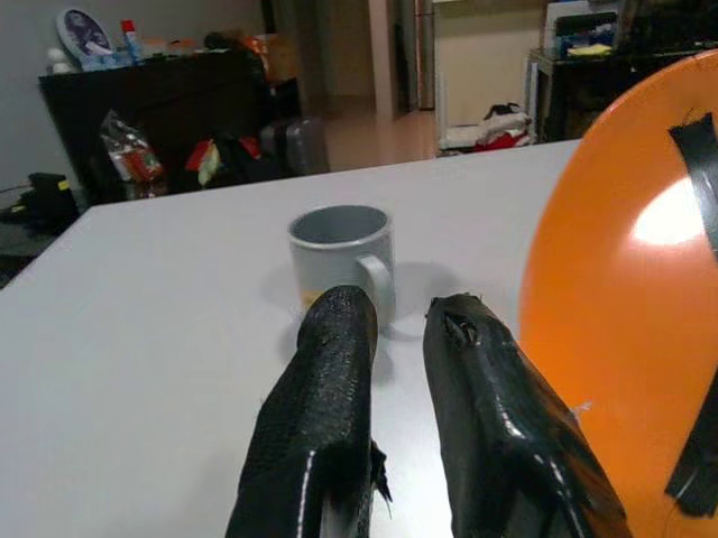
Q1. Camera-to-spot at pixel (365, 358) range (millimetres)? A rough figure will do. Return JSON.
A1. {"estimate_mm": 74}

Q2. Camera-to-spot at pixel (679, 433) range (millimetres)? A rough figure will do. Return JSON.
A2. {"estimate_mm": 192}

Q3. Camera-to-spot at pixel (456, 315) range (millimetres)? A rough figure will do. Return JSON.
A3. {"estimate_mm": 80}

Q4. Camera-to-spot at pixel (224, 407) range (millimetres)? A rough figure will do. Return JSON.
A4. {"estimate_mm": 304}

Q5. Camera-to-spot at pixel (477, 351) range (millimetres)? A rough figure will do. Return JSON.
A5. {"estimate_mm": 70}

